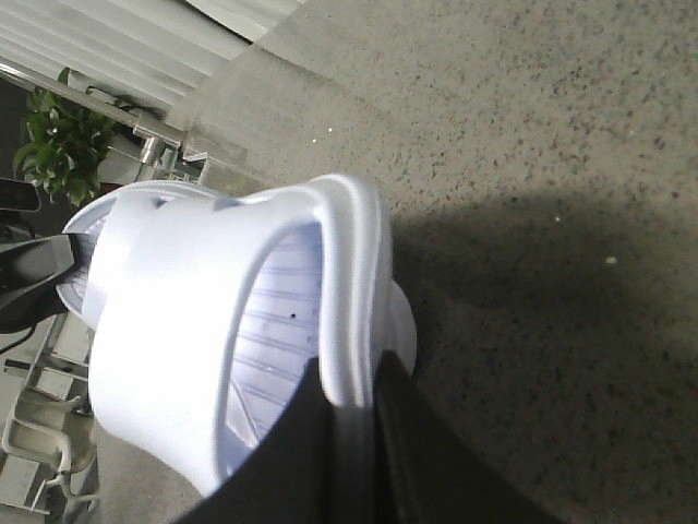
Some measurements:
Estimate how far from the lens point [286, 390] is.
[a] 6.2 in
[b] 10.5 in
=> [a] 6.2 in
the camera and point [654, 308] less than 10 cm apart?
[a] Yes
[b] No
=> [b] No
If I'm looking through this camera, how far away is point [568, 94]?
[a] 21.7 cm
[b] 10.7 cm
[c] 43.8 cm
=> [a] 21.7 cm
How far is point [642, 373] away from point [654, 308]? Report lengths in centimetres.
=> 1.9 cm
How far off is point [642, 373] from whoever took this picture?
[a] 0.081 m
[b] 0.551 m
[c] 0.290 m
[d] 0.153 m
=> [d] 0.153 m
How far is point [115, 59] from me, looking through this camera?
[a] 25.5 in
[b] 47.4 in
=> [b] 47.4 in
